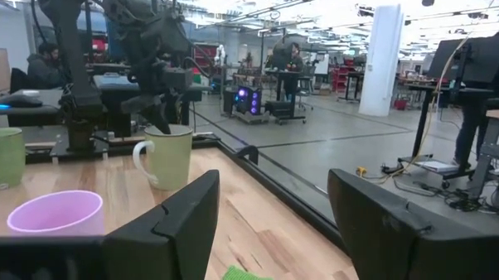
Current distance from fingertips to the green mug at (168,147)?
Around 43 cm

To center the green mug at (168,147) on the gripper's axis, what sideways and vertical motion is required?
Left 16 cm; down 15 cm

